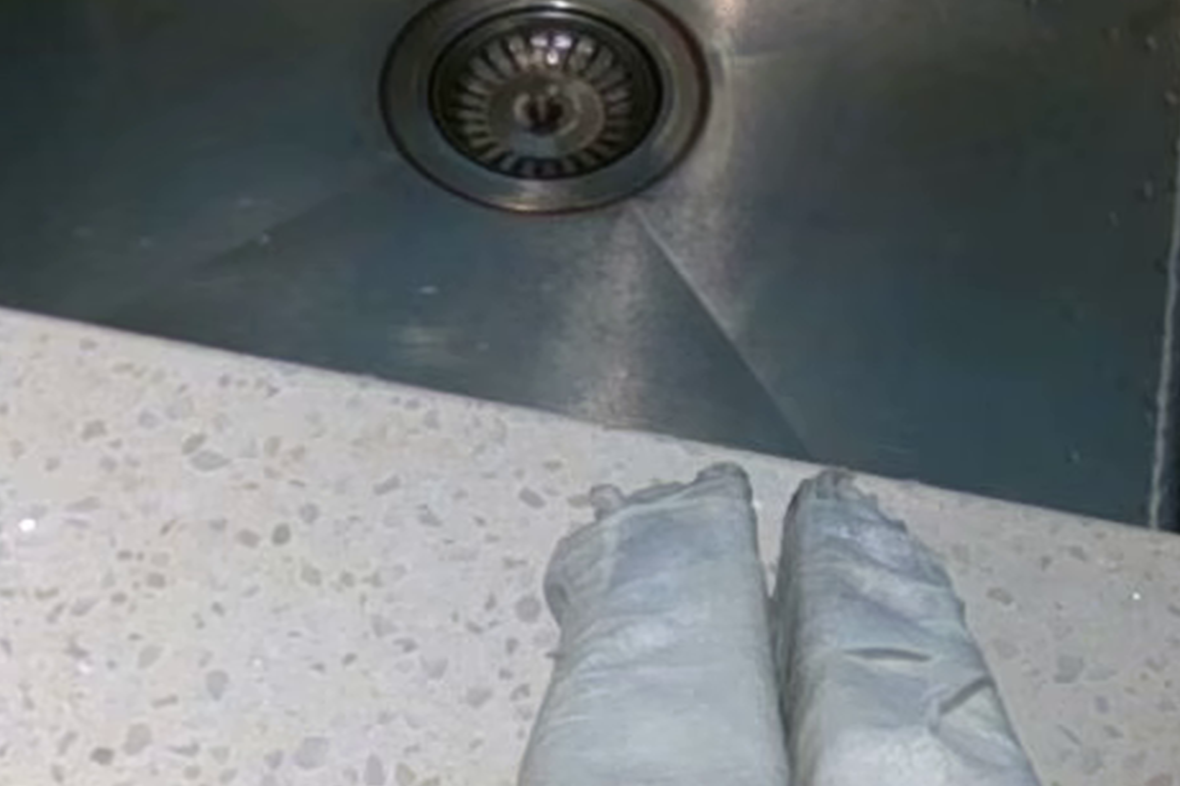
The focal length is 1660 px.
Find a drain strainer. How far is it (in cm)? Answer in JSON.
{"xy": [541, 67], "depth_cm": 59.0}
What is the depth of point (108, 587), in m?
0.245
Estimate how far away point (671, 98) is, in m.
0.584
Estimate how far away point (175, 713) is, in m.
0.233
